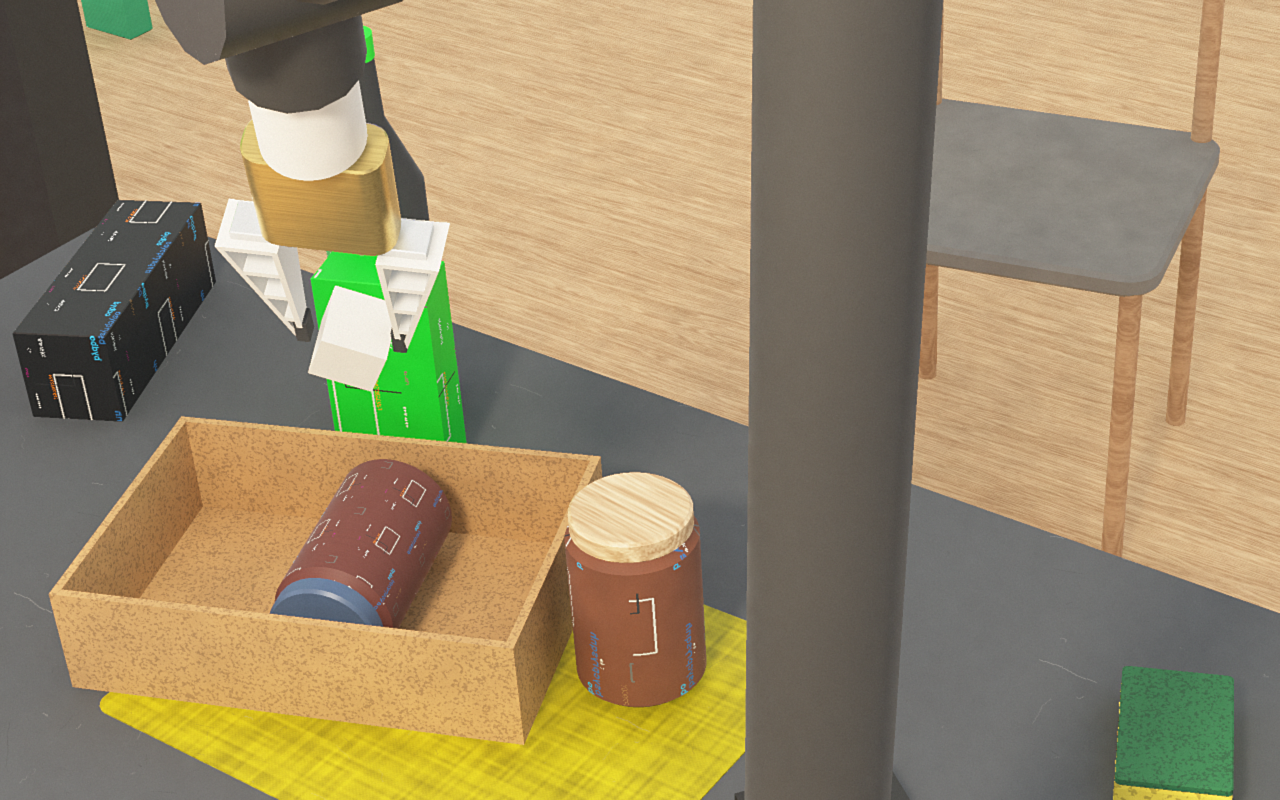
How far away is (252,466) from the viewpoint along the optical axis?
4.981ft

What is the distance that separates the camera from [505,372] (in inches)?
66.29

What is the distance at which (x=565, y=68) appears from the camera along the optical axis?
14.378 ft

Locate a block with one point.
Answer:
(352,339)

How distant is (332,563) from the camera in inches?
53.35

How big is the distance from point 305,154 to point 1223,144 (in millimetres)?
3256

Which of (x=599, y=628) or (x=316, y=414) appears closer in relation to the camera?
(x=599, y=628)

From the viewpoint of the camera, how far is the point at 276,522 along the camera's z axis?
5.016ft

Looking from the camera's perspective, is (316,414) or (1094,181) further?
(1094,181)

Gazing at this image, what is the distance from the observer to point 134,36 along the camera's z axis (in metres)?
4.63

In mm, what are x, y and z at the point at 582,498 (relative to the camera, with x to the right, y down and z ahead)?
(-35, 59, 1319)

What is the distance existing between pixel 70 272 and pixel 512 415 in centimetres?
36.9

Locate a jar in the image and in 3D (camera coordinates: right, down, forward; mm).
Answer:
(369,548), at (-169, 93, 1373)

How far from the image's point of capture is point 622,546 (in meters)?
1.28

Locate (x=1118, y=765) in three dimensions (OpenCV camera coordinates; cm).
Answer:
(27.2, 20.7, 124.7)

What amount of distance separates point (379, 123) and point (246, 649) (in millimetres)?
391

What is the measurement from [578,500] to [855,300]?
0.63 metres

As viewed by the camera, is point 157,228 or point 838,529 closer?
point 838,529

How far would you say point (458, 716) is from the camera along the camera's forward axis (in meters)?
1.33
